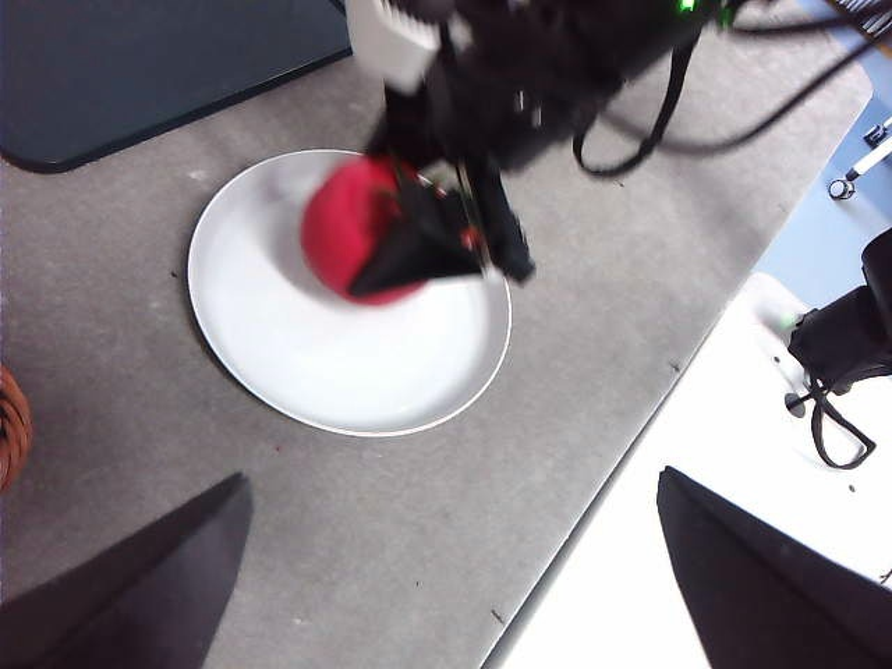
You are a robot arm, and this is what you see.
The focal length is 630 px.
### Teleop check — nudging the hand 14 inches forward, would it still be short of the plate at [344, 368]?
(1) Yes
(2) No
2

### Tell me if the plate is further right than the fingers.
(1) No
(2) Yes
1

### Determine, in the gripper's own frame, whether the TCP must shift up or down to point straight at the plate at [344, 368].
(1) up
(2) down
2

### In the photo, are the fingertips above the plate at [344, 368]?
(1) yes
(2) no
2

